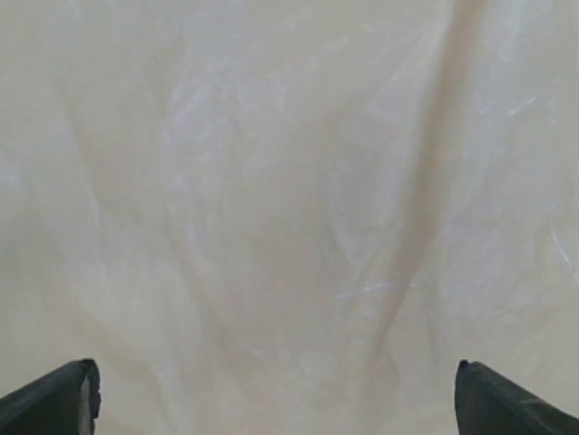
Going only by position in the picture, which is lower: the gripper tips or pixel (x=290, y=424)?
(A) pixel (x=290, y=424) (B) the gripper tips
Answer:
(A)
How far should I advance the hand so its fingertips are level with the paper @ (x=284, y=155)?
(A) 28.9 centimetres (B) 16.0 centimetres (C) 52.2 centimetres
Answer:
(B)
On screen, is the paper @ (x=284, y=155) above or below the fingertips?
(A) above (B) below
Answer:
(A)
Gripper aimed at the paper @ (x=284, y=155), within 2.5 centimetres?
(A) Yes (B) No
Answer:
(B)
